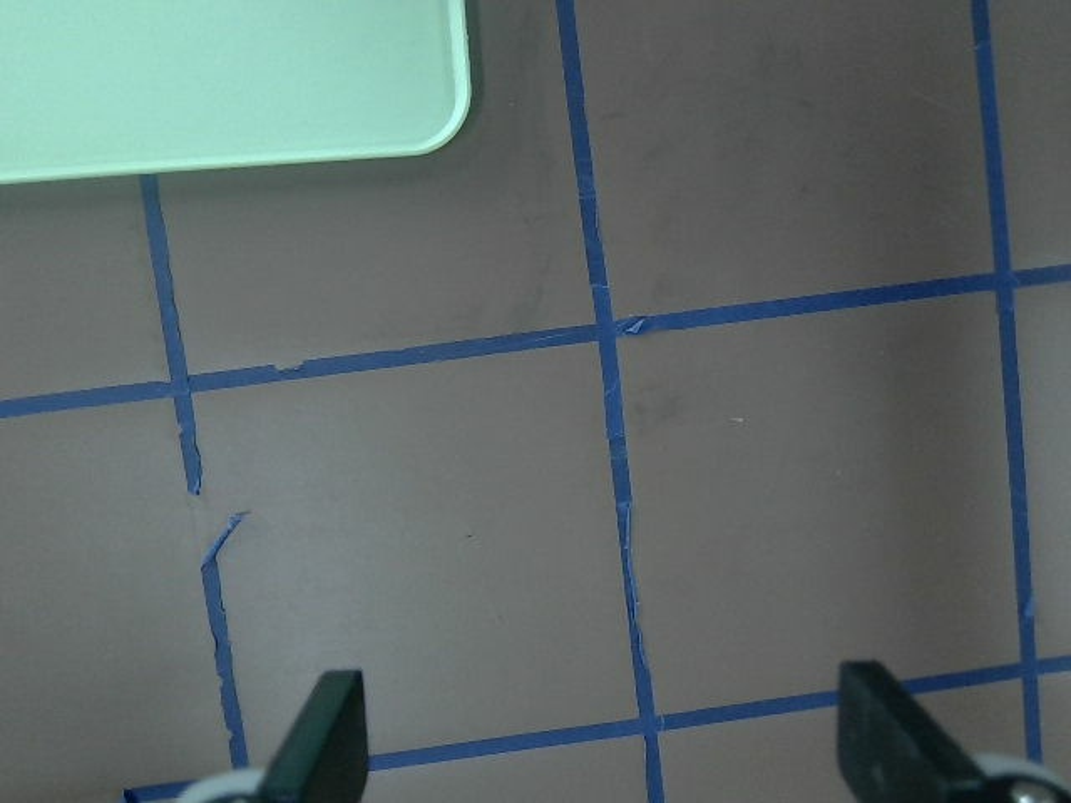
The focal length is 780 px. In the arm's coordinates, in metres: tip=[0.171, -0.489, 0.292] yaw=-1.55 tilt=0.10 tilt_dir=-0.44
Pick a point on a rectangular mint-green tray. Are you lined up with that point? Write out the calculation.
Rectangular mint-green tray: pixel (117, 87)
Going straight down, the gripper lands at: (542, 495)
Offset right in the picture ≈ -0.228 m
Offset up in the picture ≈ 0.232 m
Picture right, in the arm's axes = (cos(yaw), sin(yaw)) = (cos(-1.55), sin(-1.55)) = (0.021, -1.000)
Picture up, in the arm's axes = (-sin(yaw), cos(yaw)) = (1.000, 0.021)
Move = offset right × picture right + offset up × picture up = -0.228 × (0.021, -1.000) + 0.232 × (1.000, 0.021) = (0.227, 0.233) m
New position = tip + move = (0.171, -0.489) + (0.227, 0.233) = (0.398, -0.256) m
Distance to move = √(0.227² + 0.233²) = 0.325 m
Lined up (within 0.02 m)? 0.325 ≥ 0.02, so no
